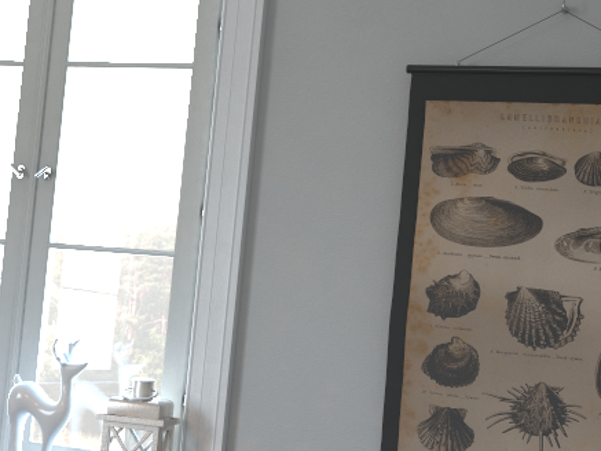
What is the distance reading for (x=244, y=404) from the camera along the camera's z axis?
11.1 ft

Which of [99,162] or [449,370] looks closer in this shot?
[449,370]

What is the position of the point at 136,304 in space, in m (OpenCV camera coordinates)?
(-0.48, 0.23, 3.56)

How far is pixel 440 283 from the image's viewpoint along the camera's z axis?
3.25m

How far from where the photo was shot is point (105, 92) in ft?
12.0

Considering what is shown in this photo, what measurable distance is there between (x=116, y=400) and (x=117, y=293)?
39cm

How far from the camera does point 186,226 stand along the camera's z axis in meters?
3.55

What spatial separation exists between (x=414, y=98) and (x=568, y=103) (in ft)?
1.30

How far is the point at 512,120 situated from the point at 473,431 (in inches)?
32.1

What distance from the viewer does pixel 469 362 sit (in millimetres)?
3203

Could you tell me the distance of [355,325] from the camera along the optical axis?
3338 millimetres

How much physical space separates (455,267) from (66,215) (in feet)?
3.93

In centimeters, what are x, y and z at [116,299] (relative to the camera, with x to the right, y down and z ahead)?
(-55, 22, 358)

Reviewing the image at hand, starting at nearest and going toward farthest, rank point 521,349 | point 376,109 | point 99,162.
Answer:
1. point 521,349
2. point 376,109
3. point 99,162

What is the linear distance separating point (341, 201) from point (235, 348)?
1.67 feet

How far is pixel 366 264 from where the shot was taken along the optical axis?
3.35 metres

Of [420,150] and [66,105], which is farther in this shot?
[66,105]

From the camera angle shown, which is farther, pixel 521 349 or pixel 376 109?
pixel 376 109

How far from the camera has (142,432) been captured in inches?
130

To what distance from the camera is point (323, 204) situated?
3399 mm

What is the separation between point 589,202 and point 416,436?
2.46 ft

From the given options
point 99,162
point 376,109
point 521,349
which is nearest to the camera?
point 521,349

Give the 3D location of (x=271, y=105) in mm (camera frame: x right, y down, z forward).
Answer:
(-83, -340, 3474)
